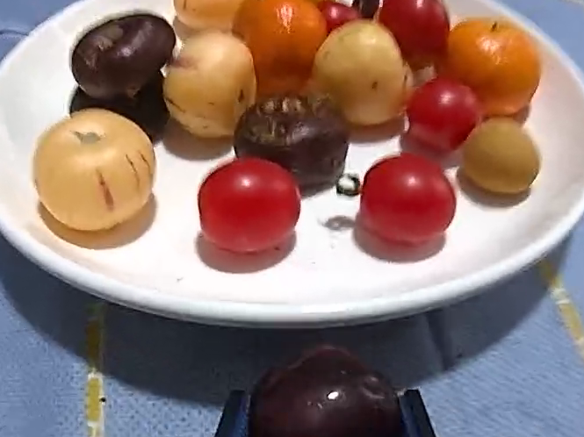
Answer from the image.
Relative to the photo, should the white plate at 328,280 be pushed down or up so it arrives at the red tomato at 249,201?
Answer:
up
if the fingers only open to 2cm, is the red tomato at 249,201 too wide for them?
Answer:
yes
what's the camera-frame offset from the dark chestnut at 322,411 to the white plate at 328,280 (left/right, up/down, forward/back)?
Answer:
right: 0.2cm, up: 2.6cm, forward: 6.0cm
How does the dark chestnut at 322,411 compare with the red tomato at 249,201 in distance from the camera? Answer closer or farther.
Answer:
closer
